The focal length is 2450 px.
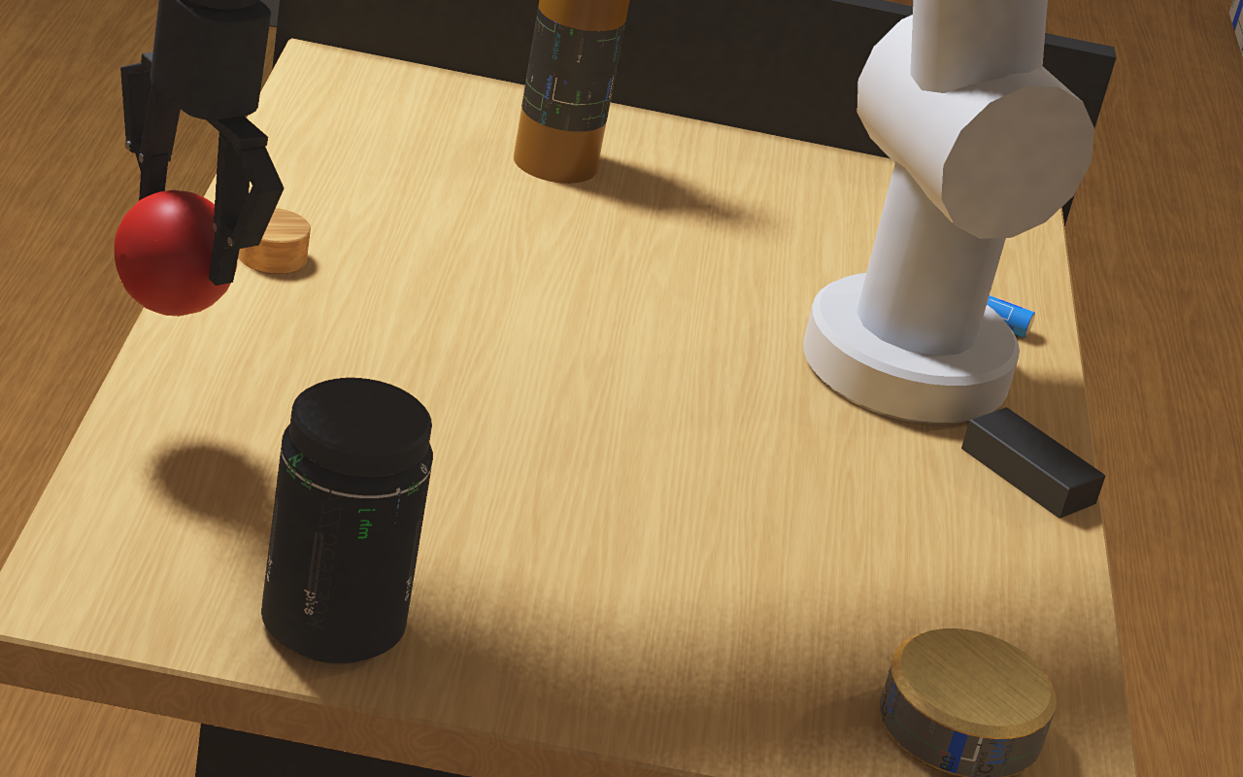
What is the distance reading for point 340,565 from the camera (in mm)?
1172

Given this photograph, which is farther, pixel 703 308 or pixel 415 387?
pixel 703 308

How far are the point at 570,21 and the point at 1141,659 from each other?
1.339 meters

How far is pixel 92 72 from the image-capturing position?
3.464 metres

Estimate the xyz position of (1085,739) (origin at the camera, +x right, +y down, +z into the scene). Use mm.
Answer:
(239, 181, 1265)

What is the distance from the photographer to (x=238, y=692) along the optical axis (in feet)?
3.896

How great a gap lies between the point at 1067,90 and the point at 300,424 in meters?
0.523

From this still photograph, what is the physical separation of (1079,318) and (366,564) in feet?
7.584

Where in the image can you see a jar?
(347,520)

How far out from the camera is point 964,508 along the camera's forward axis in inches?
56.37

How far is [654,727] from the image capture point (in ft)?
3.977

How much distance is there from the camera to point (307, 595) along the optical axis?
3.888 feet

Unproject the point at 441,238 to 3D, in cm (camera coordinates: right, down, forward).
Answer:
(-11.7, -9.8, 159.8)

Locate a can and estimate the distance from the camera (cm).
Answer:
[967,703], 121.5 cm

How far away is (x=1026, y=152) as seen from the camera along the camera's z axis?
1.422 m

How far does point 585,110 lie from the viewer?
1.668 m

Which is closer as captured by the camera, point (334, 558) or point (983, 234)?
point (334, 558)

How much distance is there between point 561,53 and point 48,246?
1.547 m
